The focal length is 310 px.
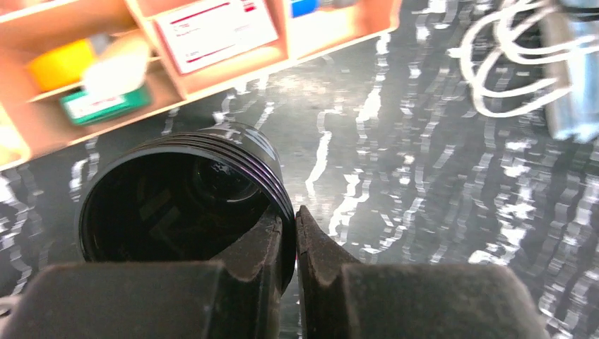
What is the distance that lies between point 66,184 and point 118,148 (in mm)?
51

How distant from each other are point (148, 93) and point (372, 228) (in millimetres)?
239

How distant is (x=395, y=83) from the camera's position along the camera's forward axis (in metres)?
0.281

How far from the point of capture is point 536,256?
0.376 metres

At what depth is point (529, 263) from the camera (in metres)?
0.376

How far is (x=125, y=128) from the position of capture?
243 millimetres

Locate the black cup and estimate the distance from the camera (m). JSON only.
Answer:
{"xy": [176, 205], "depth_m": 0.180}

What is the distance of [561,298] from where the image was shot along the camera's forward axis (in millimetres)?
405

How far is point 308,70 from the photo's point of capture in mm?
261

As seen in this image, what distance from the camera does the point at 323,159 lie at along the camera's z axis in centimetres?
28.5

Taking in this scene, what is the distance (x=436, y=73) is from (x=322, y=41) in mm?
117

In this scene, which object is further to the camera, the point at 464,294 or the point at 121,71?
the point at 121,71

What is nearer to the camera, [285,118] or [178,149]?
[178,149]

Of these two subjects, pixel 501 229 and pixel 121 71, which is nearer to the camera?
pixel 121 71

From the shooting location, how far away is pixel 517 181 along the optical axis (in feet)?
1.114

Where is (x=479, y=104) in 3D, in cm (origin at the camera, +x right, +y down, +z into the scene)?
(18.6, -6.8, 30.2)

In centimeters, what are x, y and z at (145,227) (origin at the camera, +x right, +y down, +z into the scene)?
(-7.6, 2.8, 15.4)

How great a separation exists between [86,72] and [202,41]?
0.095 metres
